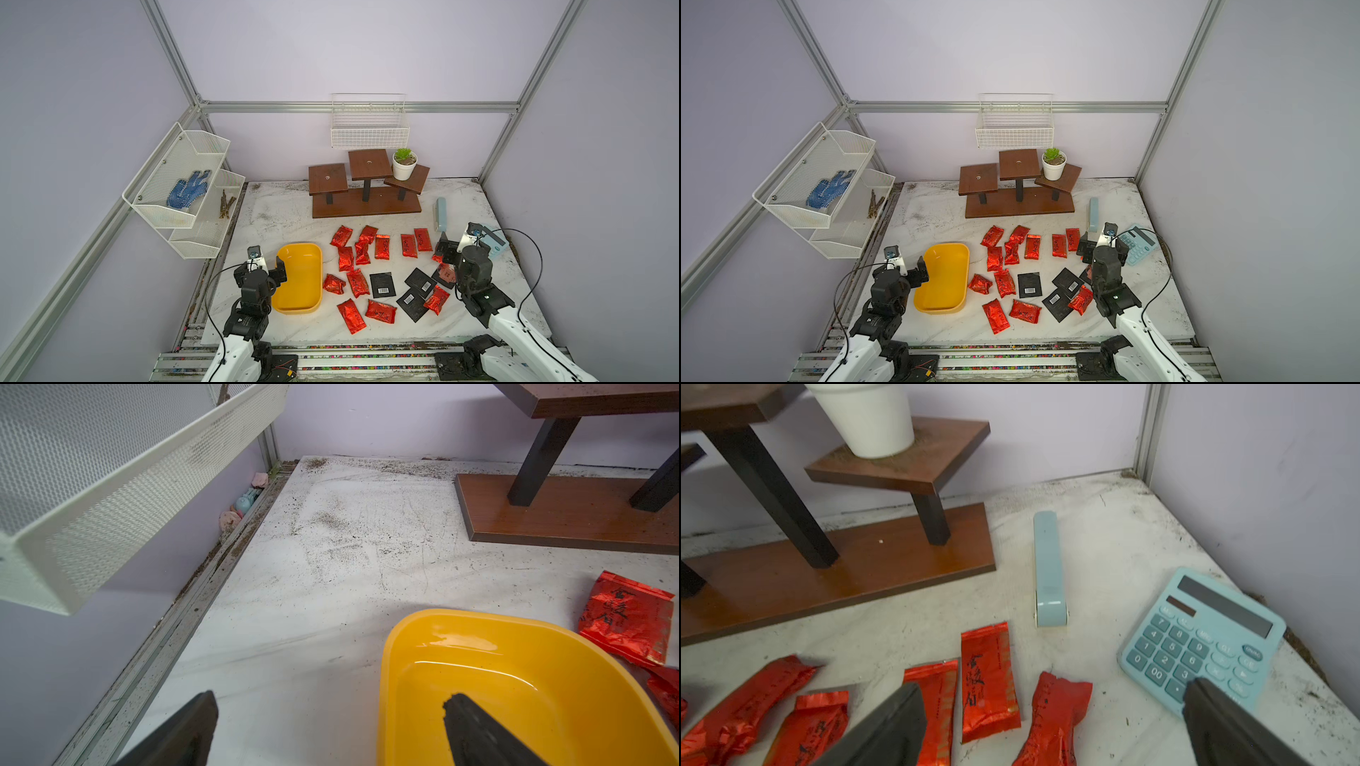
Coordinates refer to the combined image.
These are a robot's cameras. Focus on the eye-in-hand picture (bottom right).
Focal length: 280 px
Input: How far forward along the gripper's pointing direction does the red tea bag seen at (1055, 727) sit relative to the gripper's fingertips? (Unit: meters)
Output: 0.077
